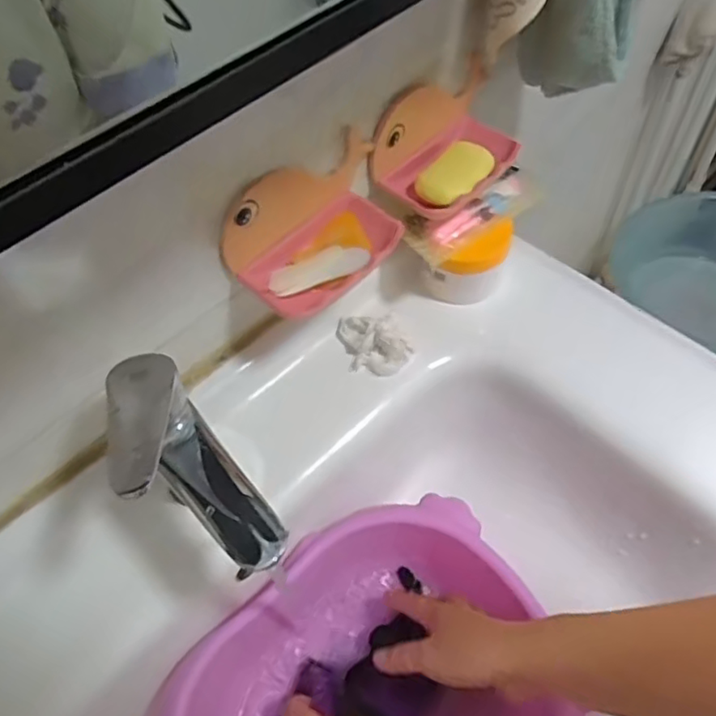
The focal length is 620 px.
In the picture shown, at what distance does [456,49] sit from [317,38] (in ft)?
0.972

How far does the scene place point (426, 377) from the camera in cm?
58.6

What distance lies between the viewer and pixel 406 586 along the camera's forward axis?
553 mm

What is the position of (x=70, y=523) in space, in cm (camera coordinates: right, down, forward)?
(-21.9, 12.6, 47.0)

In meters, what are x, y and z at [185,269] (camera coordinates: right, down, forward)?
(-0.133, -0.069, 0.476)

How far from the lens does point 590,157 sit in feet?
3.148

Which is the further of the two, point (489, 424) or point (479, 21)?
point (489, 424)

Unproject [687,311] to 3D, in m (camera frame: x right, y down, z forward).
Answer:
(0.621, -0.088, 1.162)

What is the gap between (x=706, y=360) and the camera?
536mm

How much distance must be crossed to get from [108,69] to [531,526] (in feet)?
1.826

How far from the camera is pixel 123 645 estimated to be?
475mm

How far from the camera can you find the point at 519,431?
22.25 inches

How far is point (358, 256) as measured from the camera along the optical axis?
48.4 cm

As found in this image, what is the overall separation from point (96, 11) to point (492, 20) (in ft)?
1.047

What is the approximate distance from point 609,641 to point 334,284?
302 millimetres

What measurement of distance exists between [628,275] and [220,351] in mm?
892

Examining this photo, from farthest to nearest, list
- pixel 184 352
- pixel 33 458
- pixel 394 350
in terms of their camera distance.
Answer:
pixel 394 350, pixel 184 352, pixel 33 458

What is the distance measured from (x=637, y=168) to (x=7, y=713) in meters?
1.050

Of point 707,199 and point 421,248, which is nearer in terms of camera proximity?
point 421,248

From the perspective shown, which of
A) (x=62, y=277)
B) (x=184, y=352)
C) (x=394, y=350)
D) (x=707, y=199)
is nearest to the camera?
(x=62, y=277)

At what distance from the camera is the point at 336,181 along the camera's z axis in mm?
496

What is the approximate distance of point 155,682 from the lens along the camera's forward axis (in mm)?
477

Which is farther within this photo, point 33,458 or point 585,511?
point 585,511
